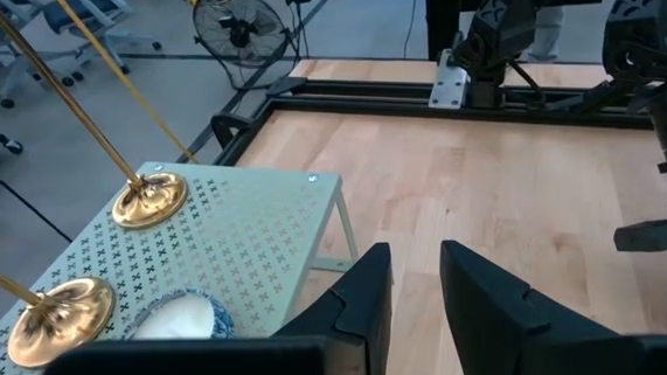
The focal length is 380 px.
Q: lateral offset of the blue-patterned candle tin at pixel <224, 323> from the end effector's fingertips. Measure in metres.
0.103 meters left

How far is the white candle beyond where the jaws currently end, along the gripper axis? Measure in metres.
0.084 meters

After going 0.06 meters forward, am I still short of the blue-patterned candle tin at pixel <224, 323>?
yep

Please report the left/right offset of the white candle from the gripper. Measure in metres.
0.126 meters left

